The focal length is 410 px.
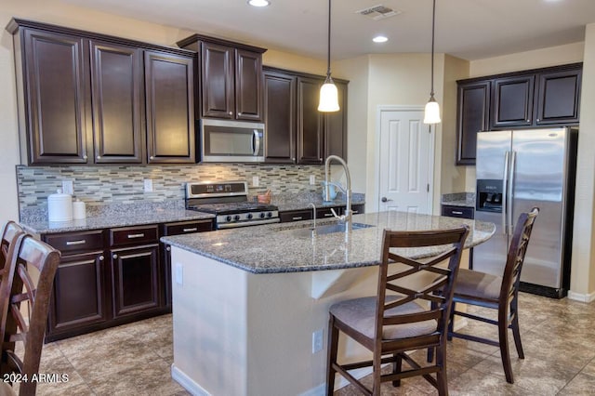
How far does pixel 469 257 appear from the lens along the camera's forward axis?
3.97 meters

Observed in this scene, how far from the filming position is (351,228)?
2824mm

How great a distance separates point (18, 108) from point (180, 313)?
221cm

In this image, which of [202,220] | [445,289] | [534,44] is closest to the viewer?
[445,289]

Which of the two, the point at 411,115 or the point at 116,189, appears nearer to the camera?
the point at 116,189

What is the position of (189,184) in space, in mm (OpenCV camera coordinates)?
(-1097, -137, 4188)

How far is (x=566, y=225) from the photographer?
13.5ft

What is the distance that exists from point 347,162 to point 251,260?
12.1ft

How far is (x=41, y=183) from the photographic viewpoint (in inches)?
133

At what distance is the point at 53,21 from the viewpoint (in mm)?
3336

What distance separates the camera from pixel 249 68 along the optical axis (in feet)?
13.7

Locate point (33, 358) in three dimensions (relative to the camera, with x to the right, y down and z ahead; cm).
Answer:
(-79, 48, 123)

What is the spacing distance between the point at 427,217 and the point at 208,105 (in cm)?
223

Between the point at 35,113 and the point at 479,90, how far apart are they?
4583 mm

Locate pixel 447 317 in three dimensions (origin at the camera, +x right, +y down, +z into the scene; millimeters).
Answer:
(703, 559, 1935)

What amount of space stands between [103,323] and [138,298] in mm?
304

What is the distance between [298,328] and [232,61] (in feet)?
9.25

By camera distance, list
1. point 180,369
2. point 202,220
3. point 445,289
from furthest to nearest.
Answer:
1. point 202,220
2. point 180,369
3. point 445,289

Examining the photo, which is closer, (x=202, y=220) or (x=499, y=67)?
(x=202, y=220)

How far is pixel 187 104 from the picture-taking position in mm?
3836

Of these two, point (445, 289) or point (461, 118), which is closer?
point (445, 289)

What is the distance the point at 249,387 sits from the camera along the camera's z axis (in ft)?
6.61

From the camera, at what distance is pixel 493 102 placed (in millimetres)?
4863
